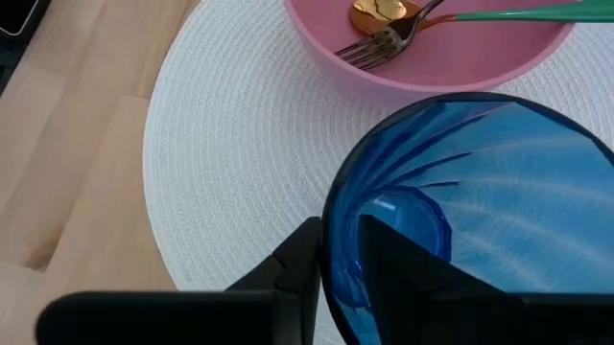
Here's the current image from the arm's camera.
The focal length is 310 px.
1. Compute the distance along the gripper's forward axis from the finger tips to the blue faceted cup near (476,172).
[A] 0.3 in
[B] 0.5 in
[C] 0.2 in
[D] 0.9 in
[D] 0.9 in
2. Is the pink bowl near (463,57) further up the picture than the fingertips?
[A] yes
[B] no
[A] yes
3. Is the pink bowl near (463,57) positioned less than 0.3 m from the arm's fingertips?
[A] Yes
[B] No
[A] Yes
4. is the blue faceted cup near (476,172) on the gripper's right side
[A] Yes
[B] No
[A] Yes
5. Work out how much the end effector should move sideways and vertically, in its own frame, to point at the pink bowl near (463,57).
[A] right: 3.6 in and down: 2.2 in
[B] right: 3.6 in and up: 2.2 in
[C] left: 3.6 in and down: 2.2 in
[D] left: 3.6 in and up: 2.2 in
[B] right: 3.6 in and up: 2.2 in
